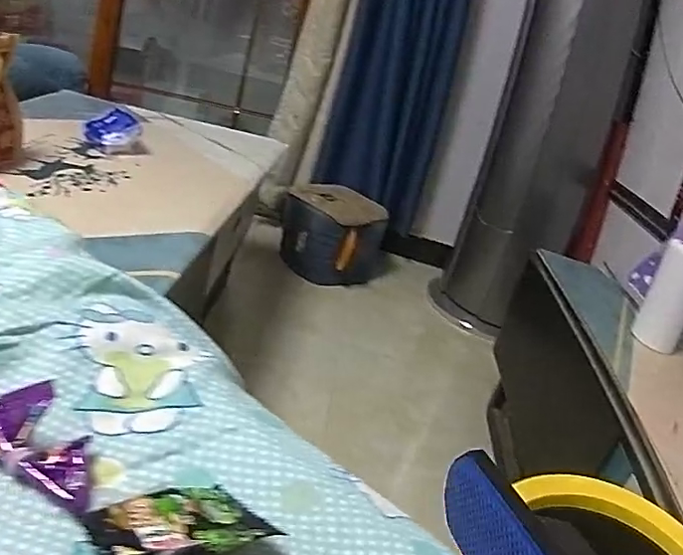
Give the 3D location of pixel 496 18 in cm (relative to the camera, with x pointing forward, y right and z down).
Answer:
(198.5, 58.6, -89.7)

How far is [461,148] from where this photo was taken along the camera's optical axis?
216.5 centimetres

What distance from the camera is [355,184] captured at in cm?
210.8

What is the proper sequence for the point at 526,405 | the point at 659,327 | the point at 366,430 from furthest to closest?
1. the point at 366,430
2. the point at 526,405
3. the point at 659,327

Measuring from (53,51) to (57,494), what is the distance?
2.165m

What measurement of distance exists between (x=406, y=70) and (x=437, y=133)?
0.811 feet

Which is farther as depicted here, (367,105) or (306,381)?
(367,105)

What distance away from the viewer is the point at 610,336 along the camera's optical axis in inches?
40.64

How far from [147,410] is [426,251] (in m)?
2.030

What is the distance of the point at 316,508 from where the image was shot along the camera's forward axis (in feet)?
0.951

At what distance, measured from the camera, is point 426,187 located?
2.228m

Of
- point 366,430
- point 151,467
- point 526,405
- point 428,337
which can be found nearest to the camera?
point 151,467

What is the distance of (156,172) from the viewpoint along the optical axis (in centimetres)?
115.0

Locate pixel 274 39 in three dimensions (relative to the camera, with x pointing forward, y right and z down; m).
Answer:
(2.281, -0.232, -0.940)

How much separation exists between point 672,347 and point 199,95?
2004mm

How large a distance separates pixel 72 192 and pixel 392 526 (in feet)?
2.804

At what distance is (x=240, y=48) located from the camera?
2.301m

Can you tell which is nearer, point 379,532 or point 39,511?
point 39,511

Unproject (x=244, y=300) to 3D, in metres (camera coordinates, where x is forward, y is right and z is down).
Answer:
(1.670, -0.268, 0.064)

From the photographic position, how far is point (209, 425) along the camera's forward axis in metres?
0.315

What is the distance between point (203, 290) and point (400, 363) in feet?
2.150

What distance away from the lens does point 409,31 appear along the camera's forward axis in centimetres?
189.0

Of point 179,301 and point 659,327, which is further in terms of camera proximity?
point 659,327
